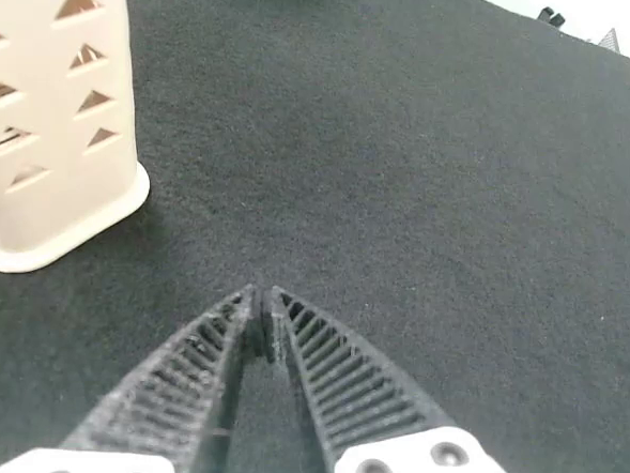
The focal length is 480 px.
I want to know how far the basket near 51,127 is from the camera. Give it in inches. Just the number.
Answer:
5.9
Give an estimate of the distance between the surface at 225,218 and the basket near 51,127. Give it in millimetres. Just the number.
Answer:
82
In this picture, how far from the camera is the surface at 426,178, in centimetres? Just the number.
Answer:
26.1
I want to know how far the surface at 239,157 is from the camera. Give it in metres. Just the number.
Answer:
0.238
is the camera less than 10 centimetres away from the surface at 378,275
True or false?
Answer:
false
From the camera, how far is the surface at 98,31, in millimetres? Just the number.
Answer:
142
